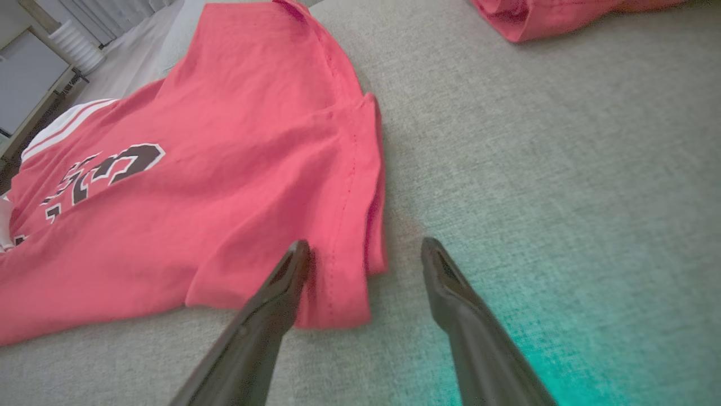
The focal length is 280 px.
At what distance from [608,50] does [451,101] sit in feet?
0.23

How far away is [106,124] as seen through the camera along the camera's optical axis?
0.758 ft

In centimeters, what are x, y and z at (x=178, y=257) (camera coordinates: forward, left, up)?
(12.4, 8.3, -1.5)

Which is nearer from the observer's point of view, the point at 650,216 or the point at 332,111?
the point at 650,216

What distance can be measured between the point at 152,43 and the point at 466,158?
2970 mm

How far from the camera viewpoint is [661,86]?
0.10 m

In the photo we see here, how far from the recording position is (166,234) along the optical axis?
0.440ft

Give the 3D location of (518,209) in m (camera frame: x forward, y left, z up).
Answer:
(0.097, -0.055, 0.006)

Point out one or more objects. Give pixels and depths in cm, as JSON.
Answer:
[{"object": "red cloth", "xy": [564, 17], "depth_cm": 11.6}, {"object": "garment", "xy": [225, 197], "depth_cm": 13.8}]

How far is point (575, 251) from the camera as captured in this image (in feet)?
0.28

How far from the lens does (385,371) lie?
88 millimetres

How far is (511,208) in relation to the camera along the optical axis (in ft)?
0.32

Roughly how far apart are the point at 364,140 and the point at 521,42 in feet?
0.29

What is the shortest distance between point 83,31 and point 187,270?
4523mm

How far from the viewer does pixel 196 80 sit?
20.7 cm

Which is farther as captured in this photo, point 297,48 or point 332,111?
point 297,48

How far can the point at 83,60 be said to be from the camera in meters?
2.35

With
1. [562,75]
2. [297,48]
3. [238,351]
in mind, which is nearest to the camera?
[238,351]
